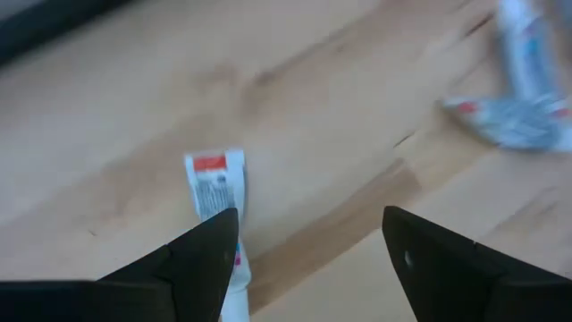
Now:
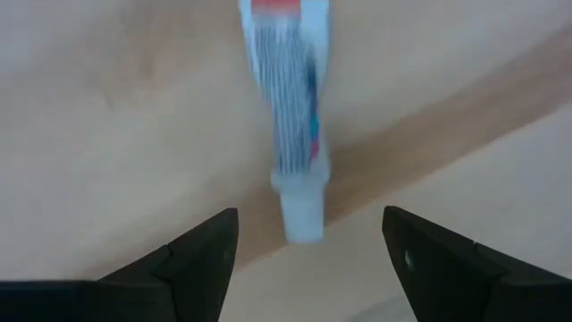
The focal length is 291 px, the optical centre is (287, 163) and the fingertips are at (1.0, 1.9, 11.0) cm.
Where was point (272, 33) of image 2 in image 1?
[207, 184]
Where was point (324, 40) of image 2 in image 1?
[241, 182]
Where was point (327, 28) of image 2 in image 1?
[243, 174]
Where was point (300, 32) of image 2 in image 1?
[226, 179]
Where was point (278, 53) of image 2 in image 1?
[211, 195]
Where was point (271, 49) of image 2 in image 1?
[206, 193]
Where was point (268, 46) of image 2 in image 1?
[205, 191]
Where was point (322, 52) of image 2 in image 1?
[239, 191]
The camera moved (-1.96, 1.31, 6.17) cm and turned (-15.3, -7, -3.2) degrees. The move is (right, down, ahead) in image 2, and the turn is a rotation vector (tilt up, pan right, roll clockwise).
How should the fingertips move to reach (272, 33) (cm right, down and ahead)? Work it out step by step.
Match in image 1: (207, 184)
Lens distortion: small
With the camera's turn undone = (207, 184) rotated by (15.3, 7, 3.2) degrees = (244, 102)
Disparity in y = 102 - 33 = 69 px
Pixels from centre = 102 - 163 = -61 px
Depth = (focal length * move down - pixels from centre * move ahead) / disparity = (291 * 1.31 - (-61) * 6.17) / 69 = (381.21 - (-376.37)) / 69 = 757.58 / 69 = 11.0 cm
Right of the camera = (x - centre x) * depth / focal length = (272 - 287) * 11.0 / 291 = -0.6 cm
Down from the camera = (y - centre y) * depth / focal length = (33 - 163) * 11.0 / 291 = -4.9 cm
From the fingertips = (right, down, depth) - fingertips = (-0.6, -4.9, 11.0) - (1.0, 1.9, 11.0) = (-1.6, -6.8, 0.0) cm
Would closing now pinch that exact spot? no
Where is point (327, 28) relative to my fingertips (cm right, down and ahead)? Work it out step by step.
Match in image 1: (243, 174)
Lens distortion: small
With the camera's turn undone = (243, 174) rotated by (15.3, 7, 3.2) degrees = (280, 94)
Disparity in y = 94 - 28 = 66 px
Pixels from centre = 94 - 163 = -69 px
Depth = (focal length * move down - pixels from centre * move ahead) / disparity = (291 * 1.31 - (-69) * 6.17) / 66 = (381.21 - (-425.73)) / 66 = 806.94 / 66 = 12.2 cm
Right of the camera = (x - centre x) * depth / focal length = (327 - 287) * 12.2 / 291 = 1.7 cm
Down from the camera = (y - centre y) * depth / focal length = (28 - 163) * 12.2 / 291 = -5.7 cm
From the fingertips = (right, down, depth) - fingertips = (1.7, -5.7, 12.2) - (1.0, 1.9, 11.0) = (0.7, -7.6, 1.2) cm
Would closing now pinch that exact spot? no
